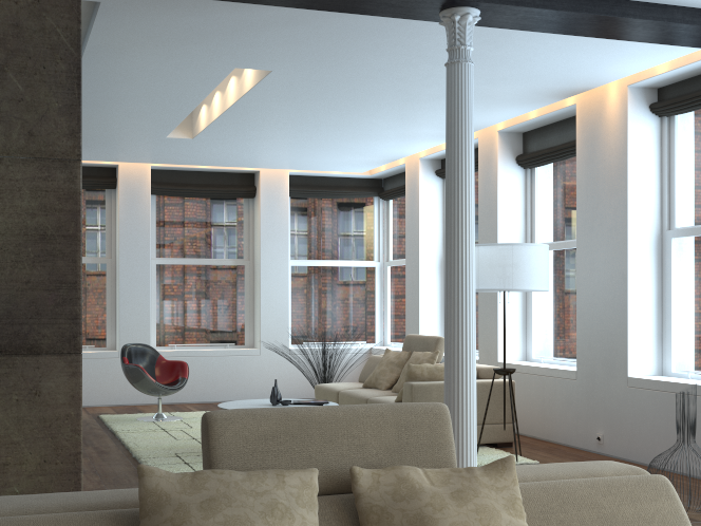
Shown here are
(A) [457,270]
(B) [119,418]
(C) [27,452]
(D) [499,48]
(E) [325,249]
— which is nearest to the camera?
(C) [27,452]

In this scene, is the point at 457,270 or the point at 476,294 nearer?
the point at 457,270

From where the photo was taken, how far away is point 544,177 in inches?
373

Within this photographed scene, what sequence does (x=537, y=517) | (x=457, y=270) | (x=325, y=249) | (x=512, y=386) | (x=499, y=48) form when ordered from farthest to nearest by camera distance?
(x=325, y=249)
(x=512, y=386)
(x=499, y=48)
(x=457, y=270)
(x=537, y=517)

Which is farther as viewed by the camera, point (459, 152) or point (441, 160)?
point (441, 160)

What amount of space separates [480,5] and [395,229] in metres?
7.67

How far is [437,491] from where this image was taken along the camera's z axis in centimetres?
268

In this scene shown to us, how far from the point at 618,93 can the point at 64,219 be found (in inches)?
192

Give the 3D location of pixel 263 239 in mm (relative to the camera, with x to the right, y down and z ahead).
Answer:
(-1136, -308, 12177)

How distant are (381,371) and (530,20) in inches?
186

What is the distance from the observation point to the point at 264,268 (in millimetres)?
12167

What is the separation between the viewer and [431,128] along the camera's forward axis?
940cm

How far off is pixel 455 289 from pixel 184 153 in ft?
20.4

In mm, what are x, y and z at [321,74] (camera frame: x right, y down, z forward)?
(-223, -1425, 7161)

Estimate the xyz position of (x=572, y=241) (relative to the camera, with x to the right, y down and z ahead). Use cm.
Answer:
(207, -20, 892)

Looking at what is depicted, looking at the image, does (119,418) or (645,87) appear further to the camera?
(119,418)

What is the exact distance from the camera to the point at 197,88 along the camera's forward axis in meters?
7.55

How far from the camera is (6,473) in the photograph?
15.1 ft

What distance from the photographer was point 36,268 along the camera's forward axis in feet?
15.5

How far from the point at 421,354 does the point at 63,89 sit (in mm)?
5094

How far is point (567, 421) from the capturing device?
835cm

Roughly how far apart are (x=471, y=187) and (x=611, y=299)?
300 centimetres

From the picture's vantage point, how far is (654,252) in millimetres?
7731
